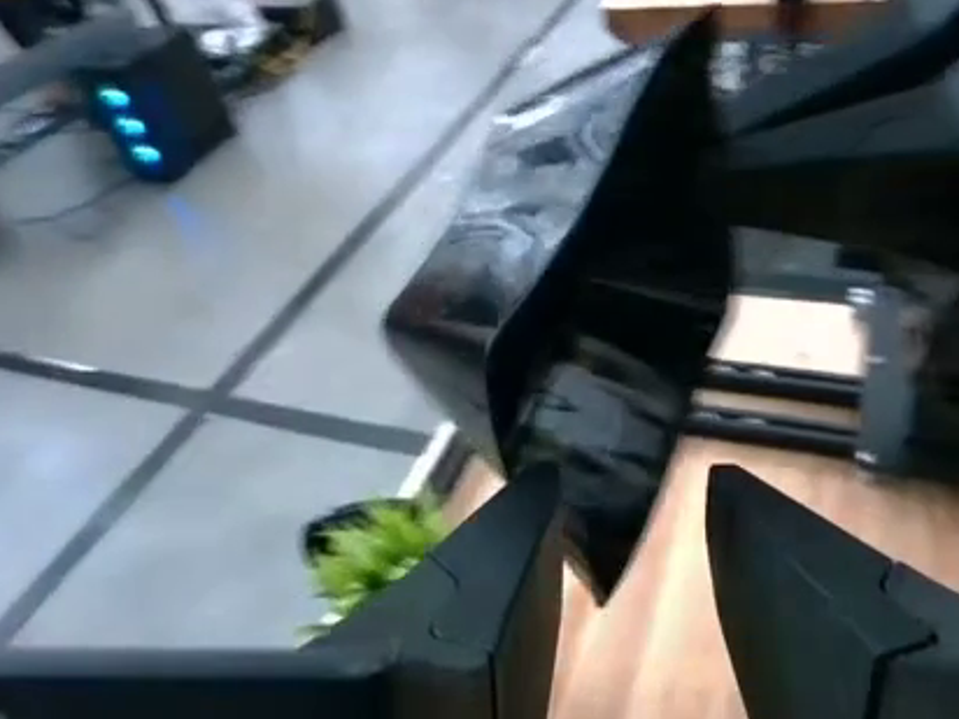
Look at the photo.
Query: Work out how far the gripper fingertips are from the small green plant located at (368, 547). In m, please.
Result: 0.340 m.
